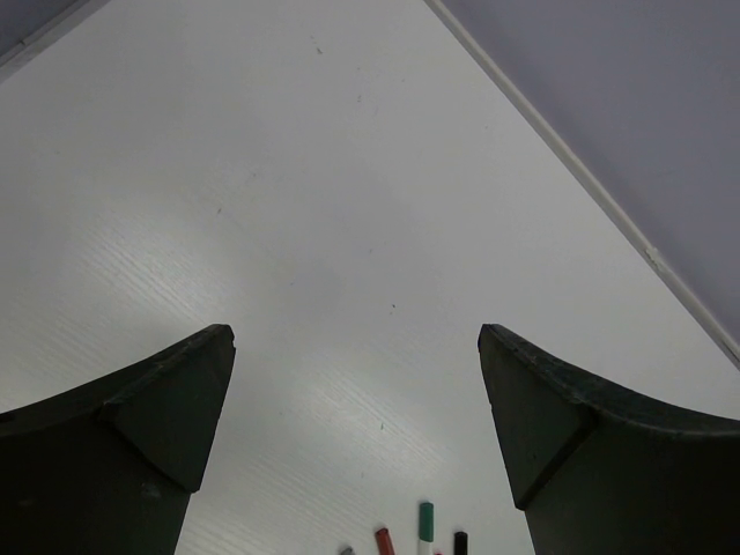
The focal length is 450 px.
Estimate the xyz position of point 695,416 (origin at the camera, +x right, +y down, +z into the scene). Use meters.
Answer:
(0.052, 0.022, 0.073)

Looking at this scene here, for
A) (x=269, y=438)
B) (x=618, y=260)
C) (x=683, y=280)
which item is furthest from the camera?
(x=683, y=280)

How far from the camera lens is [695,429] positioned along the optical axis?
0.061 meters

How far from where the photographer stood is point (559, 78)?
46.9 centimetres

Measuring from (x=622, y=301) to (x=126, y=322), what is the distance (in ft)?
1.715

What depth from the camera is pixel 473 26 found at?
0.478m

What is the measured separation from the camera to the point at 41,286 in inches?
12.03

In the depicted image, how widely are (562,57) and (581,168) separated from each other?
0.445 ft

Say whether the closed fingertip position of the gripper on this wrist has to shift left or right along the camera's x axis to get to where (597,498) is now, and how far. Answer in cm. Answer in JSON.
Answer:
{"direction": "right", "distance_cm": 4.3}

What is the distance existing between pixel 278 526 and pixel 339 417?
0.095 metres

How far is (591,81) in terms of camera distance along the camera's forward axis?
45.2 cm

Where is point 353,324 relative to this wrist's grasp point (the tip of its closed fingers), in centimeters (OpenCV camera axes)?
(-1.2, 1.9, 24.6)

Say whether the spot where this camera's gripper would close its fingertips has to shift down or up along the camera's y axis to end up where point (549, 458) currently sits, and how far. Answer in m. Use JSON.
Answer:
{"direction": "down", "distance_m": 0.020}

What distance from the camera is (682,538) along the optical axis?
5.9cm

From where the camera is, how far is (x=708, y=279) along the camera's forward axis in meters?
0.571

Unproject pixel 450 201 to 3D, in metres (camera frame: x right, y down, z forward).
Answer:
(0.076, -0.081, 0.449)

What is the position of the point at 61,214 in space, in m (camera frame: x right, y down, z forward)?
(-0.219, -0.049, 0.314)

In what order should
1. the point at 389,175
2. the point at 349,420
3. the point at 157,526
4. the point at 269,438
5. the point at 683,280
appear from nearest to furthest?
the point at 157,526
the point at 269,438
the point at 349,420
the point at 389,175
the point at 683,280

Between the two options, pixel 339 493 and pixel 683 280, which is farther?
pixel 683 280

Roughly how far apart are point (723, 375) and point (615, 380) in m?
0.210

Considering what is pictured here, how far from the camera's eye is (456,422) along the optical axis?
42.9 cm

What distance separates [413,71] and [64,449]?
452mm

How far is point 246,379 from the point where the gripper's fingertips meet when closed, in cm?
23.4

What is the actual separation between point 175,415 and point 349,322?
0.946ft

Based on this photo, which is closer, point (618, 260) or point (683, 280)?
point (618, 260)

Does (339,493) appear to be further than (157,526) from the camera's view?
Yes

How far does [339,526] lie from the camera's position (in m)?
0.375
